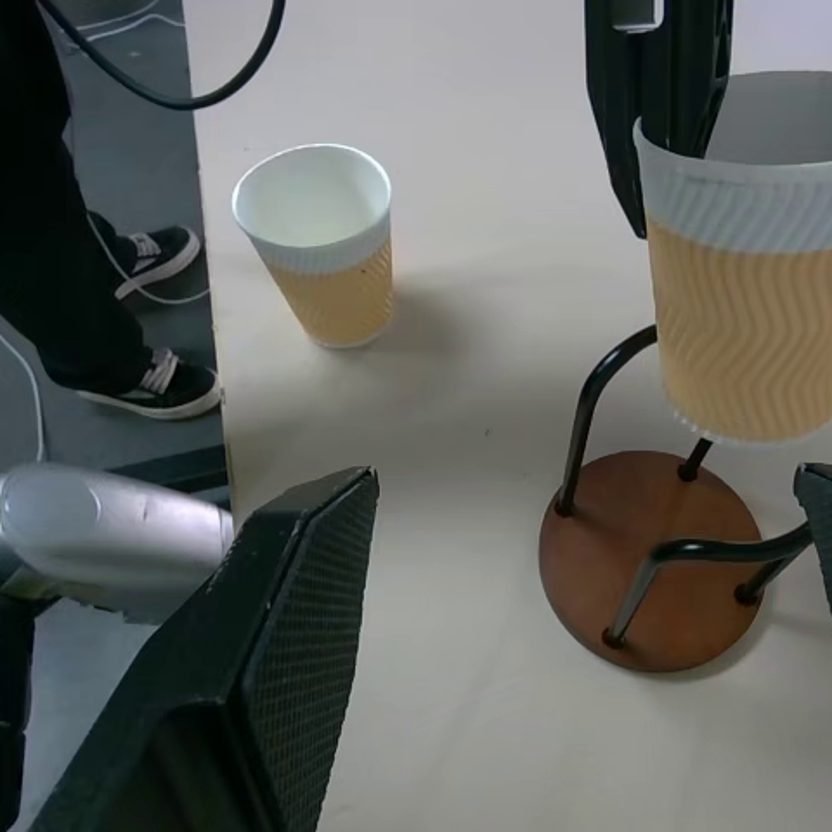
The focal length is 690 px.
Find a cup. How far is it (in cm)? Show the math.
Location: (309, 207)
Endpoints: (282, 150), (388, 321)
Span in pixels = √((388 − 282)² + (321 − 150)²) = 201 px
Actual span ≈ 10.0 cm
Distance from the camera = focal length × actual span / span in pixels = 690 × 10.0 / 201 = 34.3 cm
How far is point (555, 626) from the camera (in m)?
0.303
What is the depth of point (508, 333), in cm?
38.5
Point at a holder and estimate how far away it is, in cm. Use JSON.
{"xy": [637, 512], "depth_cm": 32.3}
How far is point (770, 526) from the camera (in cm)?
32.5
